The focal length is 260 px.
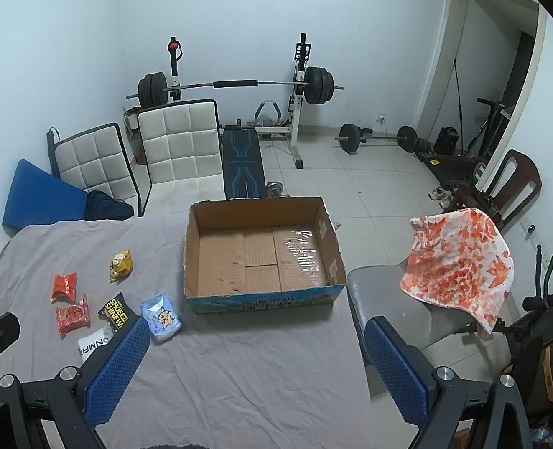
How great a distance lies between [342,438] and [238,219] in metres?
0.59

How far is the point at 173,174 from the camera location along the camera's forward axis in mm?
1281

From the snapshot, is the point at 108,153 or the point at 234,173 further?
the point at 234,173

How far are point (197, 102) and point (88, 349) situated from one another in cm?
109.8

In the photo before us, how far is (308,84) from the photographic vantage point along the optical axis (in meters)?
1.82

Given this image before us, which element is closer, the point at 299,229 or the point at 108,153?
the point at 299,229

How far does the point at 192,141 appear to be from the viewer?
47.15 inches

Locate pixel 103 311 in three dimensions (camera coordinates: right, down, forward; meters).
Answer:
(-0.433, 0.212, 0.509)

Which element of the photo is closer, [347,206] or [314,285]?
[314,285]

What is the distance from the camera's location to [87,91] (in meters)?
1.14

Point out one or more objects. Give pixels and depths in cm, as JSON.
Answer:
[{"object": "blue tissue pack", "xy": [160, 318], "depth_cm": 51.4}, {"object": "box", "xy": [263, 253], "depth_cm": 66.9}, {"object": "orange-white towel", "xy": [459, 261], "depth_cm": 78.9}]

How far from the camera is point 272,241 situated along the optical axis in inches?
27.38

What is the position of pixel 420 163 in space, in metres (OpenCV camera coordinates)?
(1.638, -0.712, 2.529)

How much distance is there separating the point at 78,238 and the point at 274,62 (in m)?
2.02

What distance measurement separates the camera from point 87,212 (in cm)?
100.6

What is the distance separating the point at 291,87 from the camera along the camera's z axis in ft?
6.86

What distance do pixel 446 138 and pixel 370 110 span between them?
1122mm

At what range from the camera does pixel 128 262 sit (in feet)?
1.96
